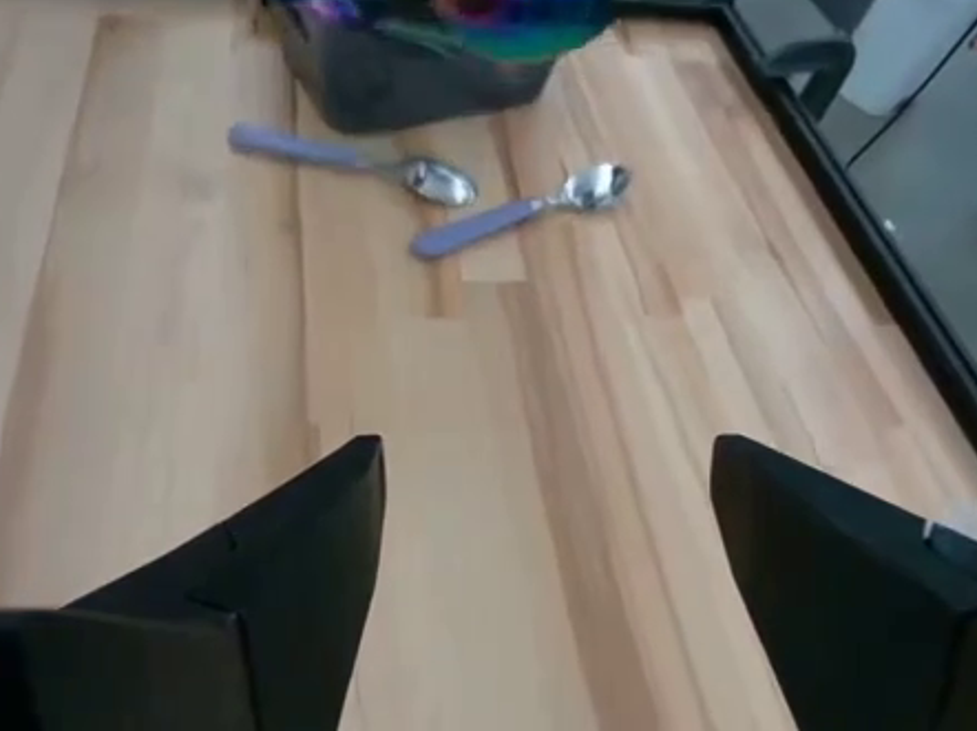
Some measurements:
Measured from the camera, the silver spoon at column 593, row 188 is 50.3 cm away.
Relative to the jaws, the side-to-side position of the silver spoon at column 593, row 188 is 5.8 cm to the right.
In the left-right direction, the lilac handle at column 456, row 235 is displaced from the claw by 3.5 cm to the left.
The along-axis distance from the fingertips to the lilac handle at column 456, row 235 works out to 35.3 cm.
